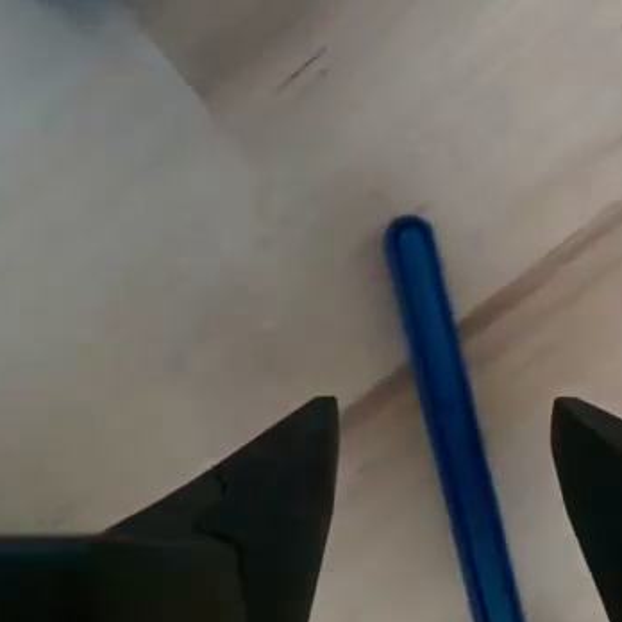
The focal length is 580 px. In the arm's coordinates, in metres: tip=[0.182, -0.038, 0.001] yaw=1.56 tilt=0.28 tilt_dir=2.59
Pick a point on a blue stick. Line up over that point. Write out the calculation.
Blue stick: at (447, 431)
Spot straight below the gripper: (445, 421)
Error right in the image ≈ 0.000 m
Error up in the image ≈ -0.002 m
Image right, in the arm's axes = (cos(yaw), sin(yaw)) = (cos(1.56), sin(1.56)) = (0.011, 1.000)
Image up, in the arm's axes = (-sin(yaw), cos(yaw)) = (-1.000, 0.011)
Move = error right * image right + error up * image up = 0.000 * (0.011, 1.000) + (-0.002) * (-1.000, 0.011) = (0.002, 0.000) m
Goal = tip + move = (0.182, -0.038) + (0.002, 0.000) = (0.184, -0.038) m
Distance to move = sqrt(0.002^2 + 0.000^2) = 0.002 m
Lined up already (within 0.02 m)? 0.002 < 0.02, so yes
